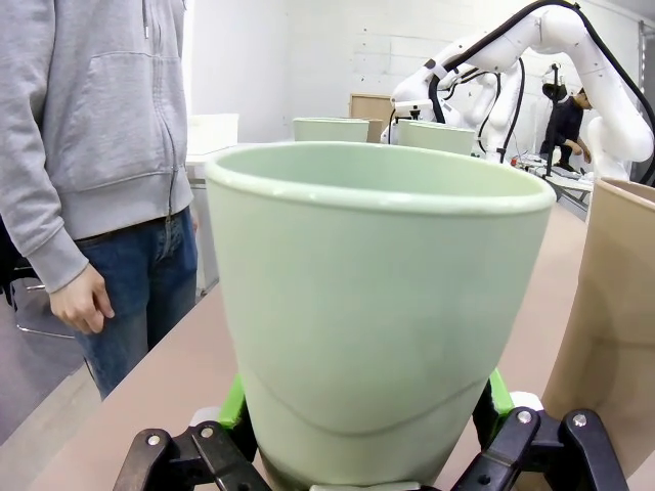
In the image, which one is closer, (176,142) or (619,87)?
(176,142)

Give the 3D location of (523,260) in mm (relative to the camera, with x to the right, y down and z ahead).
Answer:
(37, 2, 64)

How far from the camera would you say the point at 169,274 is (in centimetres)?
66.8

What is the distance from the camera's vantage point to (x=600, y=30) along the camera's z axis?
2.689 meters

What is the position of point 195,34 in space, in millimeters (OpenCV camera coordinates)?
(-736, -1208, 1724)

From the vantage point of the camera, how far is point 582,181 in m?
2.001

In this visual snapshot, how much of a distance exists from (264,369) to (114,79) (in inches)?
21.19

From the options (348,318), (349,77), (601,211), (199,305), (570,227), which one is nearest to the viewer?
(348,318)

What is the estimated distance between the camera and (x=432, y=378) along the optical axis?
6.9cm

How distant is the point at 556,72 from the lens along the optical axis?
1.748 meters

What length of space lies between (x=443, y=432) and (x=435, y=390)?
0.022m

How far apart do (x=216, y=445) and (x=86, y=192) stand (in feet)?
1.670

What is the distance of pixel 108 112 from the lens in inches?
17.40

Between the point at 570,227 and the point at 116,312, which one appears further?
the point at 570,227

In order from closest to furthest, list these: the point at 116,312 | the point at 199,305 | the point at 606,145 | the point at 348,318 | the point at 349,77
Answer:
the point at 348,318, the point at 199,305, the point at 116,312, the point at 606,145, the point at 349,77

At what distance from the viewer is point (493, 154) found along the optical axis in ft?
6.649

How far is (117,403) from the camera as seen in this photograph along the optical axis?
204 mm

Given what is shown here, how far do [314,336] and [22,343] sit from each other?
2228 millimetres

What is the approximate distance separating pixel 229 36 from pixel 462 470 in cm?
259.4

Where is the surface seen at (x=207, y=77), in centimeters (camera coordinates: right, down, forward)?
(-71.6, -103.2, 194.8)

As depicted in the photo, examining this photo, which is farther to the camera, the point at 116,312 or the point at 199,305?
the point at 116,312

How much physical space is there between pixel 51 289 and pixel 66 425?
110.1cm

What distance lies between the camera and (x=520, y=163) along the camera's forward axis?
250.5cm
